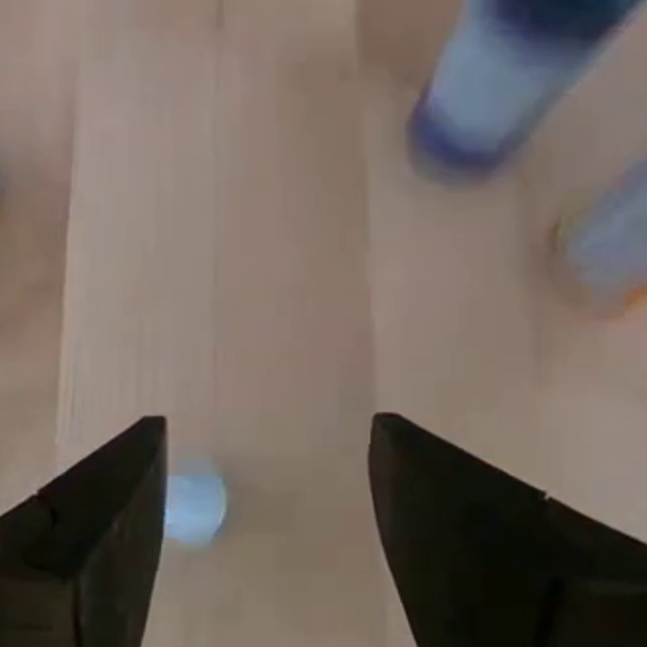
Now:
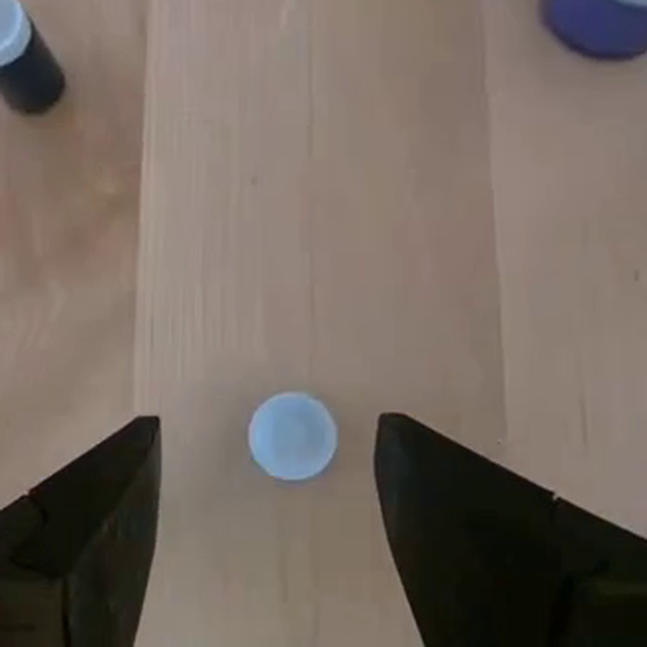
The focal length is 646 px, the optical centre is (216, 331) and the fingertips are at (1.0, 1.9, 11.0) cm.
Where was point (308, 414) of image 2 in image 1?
[205, 480]
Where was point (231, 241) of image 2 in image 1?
[145, 324]
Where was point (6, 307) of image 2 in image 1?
out of view
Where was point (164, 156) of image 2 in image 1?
[86, 249]
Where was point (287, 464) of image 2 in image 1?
[186, 527]
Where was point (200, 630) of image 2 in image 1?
out of view
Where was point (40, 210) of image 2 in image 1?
out of view
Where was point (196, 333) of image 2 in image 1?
[112, 404]
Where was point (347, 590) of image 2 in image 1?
out of view
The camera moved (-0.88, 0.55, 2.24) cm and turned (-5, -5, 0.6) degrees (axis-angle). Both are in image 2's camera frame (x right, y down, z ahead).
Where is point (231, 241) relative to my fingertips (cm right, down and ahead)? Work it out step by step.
Same point in image 1: (145, 324)
Lens distortion: small
Corrected for the turn = (145, 324) rotated by (5, 5, -0.6) degrees = (201, 268)
Disparity in x = 201 − 231 = -30 px
Pixels from centre = 201 − 216 = -15 px
Depth = (focal length × move right − pixels from centre × move ahead) / disparity = (646 × (-0.88) − (-15) × 2.24) / (-30) = (-568.48 − (-33.6)) / (-30) = -534.88 / (-30) = 17.8 cm
Right of the camera = (x − centre x) × depth / focal length = (231 − 216) × 17.8 / 646 = 0.4 cm
Down from the camera = (y − centre y) × depth / focal length = (241 − 331) × 17.8 / 646 = -2.5 cm
Offset = (right, down, depth) − fingertips = (0.4, -2.5, 17.8) − (1.0, 1.9, 11.0) = (-0.6, -4.4, 6.8) cm
Between the fingers? no
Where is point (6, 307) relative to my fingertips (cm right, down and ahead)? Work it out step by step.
Same point in image 1: out of view, so can't triangulate
Estimated depth ≈ 17.4 cm
Right of the camera = (x − centre x) × depth / focal length = (6 − 216) × 17.4 / 646 = -5.7 cm
Down from the camera = (y − centre y) × depth / focal length = (307 − 331) × 17.4 / 646 = -0.6 cm
Offset = (right, down, depth) − fingertips = (-5.7, -0.6, 17.4) − (1.0, 1.9, 11.0) = (-6.7, -2.5, 6.4) cm
Between the fingers? no
